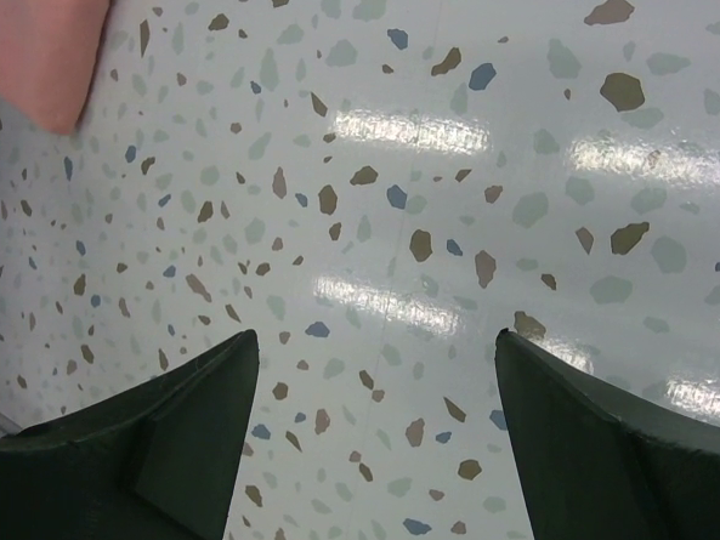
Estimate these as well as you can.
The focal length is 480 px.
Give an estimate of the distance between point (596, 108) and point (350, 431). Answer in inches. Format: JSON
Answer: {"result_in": 9.7}
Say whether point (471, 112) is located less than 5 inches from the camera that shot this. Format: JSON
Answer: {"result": false}
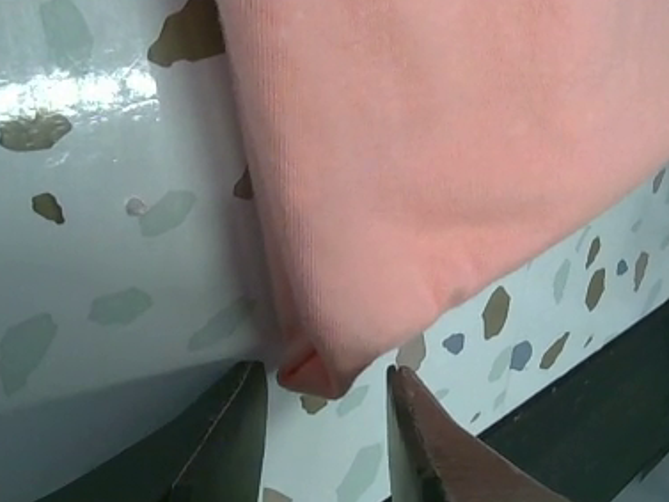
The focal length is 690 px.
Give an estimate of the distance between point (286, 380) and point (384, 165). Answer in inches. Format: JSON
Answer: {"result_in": 2.1}
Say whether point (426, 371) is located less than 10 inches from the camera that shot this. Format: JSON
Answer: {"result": true}
